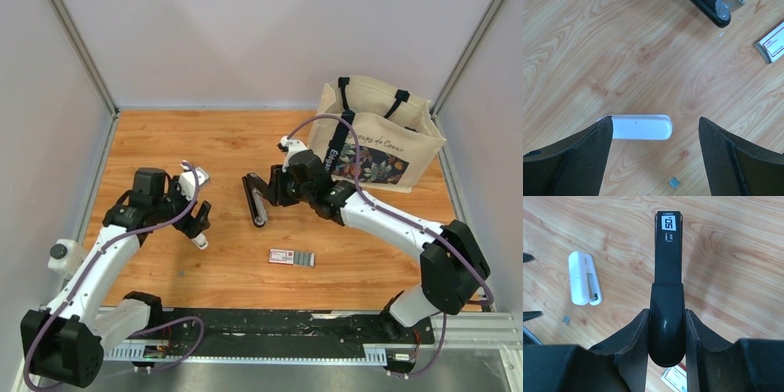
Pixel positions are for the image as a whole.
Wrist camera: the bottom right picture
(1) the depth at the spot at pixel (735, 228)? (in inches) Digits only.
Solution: 9.9
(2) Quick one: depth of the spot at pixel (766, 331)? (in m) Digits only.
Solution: 0.232
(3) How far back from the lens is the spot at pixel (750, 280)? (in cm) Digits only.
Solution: 24.1
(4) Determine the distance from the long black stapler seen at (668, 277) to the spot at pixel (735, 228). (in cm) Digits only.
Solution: 16.9
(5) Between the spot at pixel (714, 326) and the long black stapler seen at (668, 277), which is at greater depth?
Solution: spot at pixel (714, 326)
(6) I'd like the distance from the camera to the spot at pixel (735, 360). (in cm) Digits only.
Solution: 3.7
